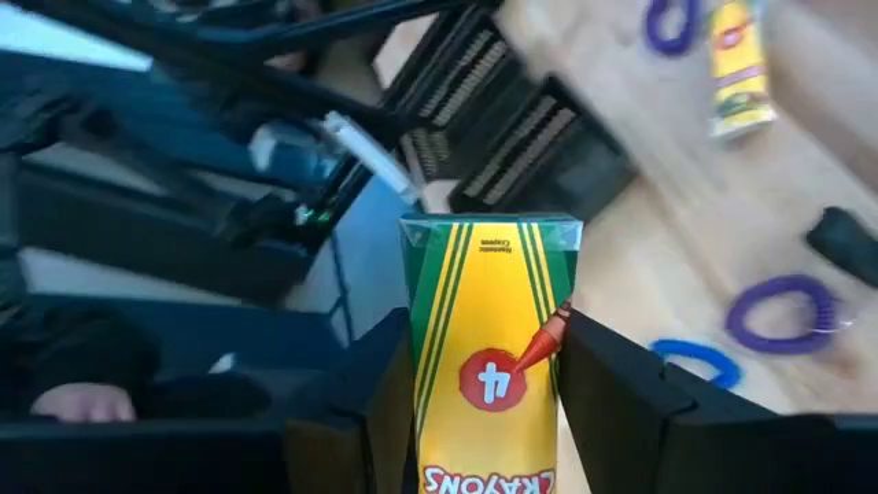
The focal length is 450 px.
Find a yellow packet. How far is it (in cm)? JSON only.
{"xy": [745, 111], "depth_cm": 27.6}
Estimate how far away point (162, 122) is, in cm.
231.2
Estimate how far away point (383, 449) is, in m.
0.07
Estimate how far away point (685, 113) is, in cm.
32.7
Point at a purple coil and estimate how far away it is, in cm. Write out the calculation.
Position in the image: (805, 343)
Edge pixels: (781, 277), (781, 353)
Apparent size = 353 - 277 = 76 px
Real size ≈ 4.4 cm
Distance from the camera = focal length · real size / apparent size = 450 · 4.4 / 76 = 26.1 cm
